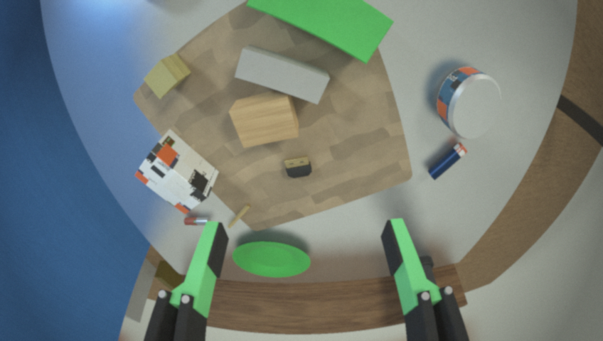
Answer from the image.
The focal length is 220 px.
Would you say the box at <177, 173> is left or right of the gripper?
left
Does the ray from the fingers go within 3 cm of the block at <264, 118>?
no
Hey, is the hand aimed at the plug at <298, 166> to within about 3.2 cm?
no
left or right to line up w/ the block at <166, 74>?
left
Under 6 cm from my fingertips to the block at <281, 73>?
no
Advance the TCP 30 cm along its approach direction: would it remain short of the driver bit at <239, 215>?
no
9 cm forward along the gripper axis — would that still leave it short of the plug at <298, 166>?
yes
